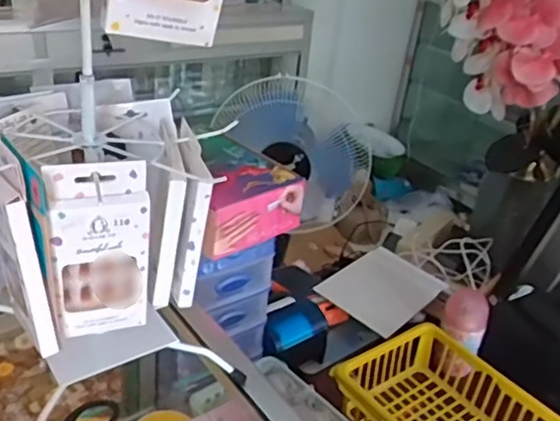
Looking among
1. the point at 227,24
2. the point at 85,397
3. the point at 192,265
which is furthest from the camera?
the point at 227,24

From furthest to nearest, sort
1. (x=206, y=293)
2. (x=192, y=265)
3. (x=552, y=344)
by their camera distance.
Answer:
(x=552, y=344)
(x=206, y=293)
(x=192, y=265)

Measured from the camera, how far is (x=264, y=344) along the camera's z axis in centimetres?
83.2

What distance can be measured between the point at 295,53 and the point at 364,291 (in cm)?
133.7

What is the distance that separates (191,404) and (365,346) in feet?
1.035

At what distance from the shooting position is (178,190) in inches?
17.63

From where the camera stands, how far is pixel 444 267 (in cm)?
107.0

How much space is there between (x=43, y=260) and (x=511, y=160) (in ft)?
2.829

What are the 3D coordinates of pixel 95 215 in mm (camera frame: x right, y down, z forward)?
(-123, 3, 399)

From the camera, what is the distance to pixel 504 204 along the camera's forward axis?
43.67 inches

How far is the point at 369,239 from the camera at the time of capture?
2506 millimetres

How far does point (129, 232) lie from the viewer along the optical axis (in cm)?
41.6

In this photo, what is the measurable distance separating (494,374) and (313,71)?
7.207ft

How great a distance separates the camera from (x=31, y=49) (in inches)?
63.28

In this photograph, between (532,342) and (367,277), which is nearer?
(532,342)

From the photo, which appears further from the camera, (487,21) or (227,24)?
(227,24)

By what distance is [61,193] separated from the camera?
1.283 feet

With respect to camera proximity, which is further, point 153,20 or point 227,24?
point 227,24

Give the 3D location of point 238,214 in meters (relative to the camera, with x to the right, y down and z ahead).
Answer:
(-0.046, 0.004, 0.663)

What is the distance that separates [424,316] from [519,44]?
1.540 feet

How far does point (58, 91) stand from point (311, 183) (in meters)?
2.052

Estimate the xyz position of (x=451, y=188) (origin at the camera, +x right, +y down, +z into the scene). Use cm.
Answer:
(82.6, -10.6, 287.2)

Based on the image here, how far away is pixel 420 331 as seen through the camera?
2.913ft
